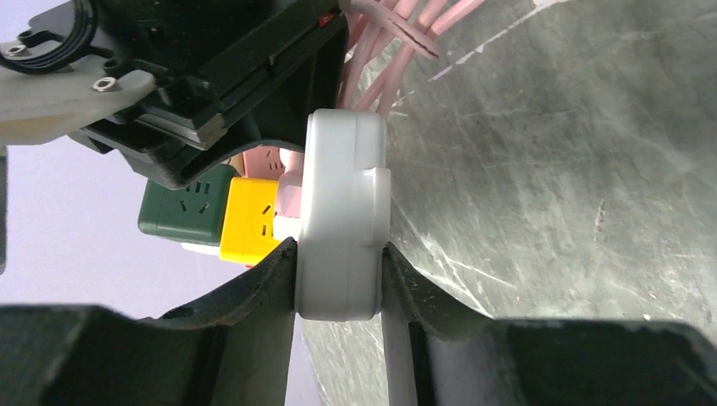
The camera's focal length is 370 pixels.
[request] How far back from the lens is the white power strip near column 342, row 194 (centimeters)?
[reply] The camera sees the white power strip near column 342, row 194 at a depth of 13.2 cm.
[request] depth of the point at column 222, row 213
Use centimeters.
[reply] The point at column 222, row 213 sits 24.8 cm from the camera.
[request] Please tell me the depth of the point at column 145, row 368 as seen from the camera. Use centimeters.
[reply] The camera is separated from the point at column 145, row 368 by 4.4 cm.
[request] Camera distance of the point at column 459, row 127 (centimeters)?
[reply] From where the picture was taken, the point at column 459, row 127 is about 23.3 cm away.
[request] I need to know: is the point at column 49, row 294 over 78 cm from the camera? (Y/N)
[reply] N
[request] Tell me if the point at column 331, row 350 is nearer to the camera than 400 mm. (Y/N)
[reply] N
